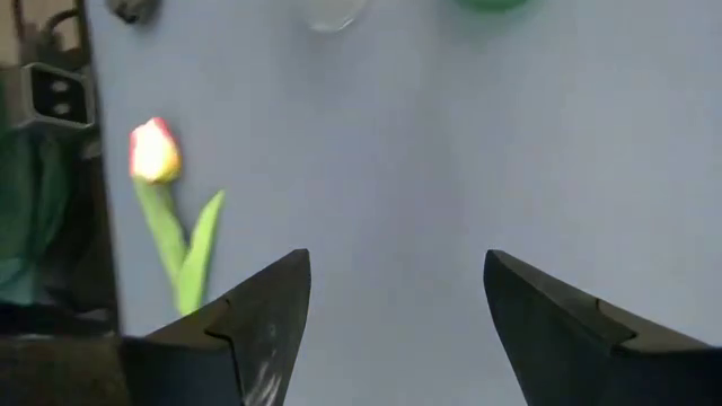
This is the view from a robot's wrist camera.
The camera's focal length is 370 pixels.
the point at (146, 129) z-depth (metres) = 0.275
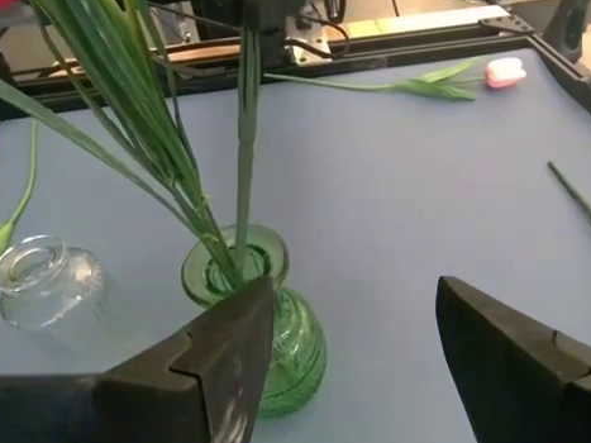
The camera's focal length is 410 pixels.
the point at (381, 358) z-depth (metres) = 0.289
